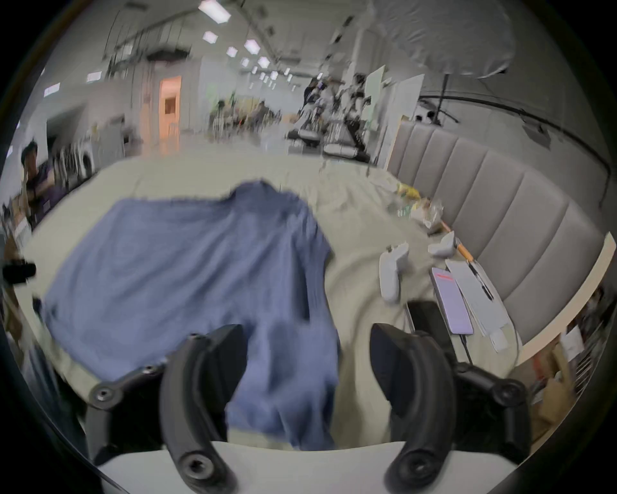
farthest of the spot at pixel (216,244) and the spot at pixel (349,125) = The spot at pixel (349,125)
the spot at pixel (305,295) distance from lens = 10.9 inches
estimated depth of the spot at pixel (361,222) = 18.3 inches
